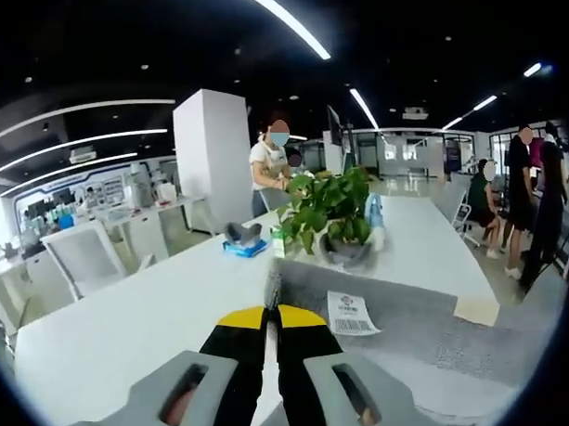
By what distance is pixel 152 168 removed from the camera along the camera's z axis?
17.561 feet

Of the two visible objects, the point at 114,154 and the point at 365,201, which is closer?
the point at 365,201

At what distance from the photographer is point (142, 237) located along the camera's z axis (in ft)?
6.414

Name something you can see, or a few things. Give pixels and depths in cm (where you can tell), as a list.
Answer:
- leafy green potted plant [329, 207]: 60.1 cm
- grey towel [425, 329]
- smooth white desk [137, 316]: 37.3 cm
- white printed label [349, 314]: 11.2 cm
- small blue tray [244, 251]: 72.5 cm
- square white pillar [212, 158]: 296.8 cm

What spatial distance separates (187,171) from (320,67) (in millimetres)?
3047

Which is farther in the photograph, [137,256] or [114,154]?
[114,154]

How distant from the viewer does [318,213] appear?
0.612 meters

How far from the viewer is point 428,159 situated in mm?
4852

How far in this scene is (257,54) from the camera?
7.162 ft

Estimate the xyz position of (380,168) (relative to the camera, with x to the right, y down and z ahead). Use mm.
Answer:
(3204, -1495, 5930)

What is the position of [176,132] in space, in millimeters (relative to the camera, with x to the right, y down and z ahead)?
(-2146, -1635, 3290)

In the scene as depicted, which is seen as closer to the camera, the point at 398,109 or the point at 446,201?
the point at 446,201

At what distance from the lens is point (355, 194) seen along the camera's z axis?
0.584 meters

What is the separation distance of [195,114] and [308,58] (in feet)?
6.953

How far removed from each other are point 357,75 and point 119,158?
6.962m

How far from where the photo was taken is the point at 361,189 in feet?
2.001

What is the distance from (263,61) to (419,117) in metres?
4.955

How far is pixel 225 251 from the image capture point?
2.630ft
